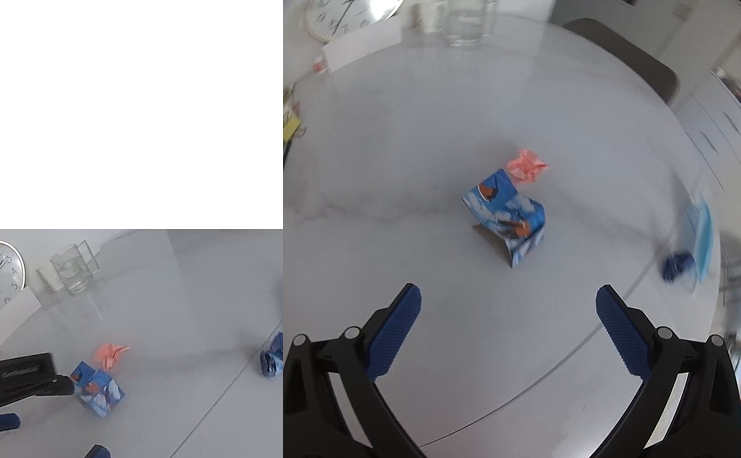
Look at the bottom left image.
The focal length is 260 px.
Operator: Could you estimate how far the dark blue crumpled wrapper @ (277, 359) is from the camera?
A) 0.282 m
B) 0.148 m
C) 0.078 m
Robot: A
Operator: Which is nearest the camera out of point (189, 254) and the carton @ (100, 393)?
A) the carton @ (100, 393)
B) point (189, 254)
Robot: A
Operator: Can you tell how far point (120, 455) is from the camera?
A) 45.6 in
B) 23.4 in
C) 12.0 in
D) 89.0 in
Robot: C
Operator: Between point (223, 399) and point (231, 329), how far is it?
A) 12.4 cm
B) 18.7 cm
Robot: A
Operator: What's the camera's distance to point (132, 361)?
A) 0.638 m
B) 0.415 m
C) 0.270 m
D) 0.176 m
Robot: B
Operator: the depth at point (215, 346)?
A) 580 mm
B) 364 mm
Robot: B
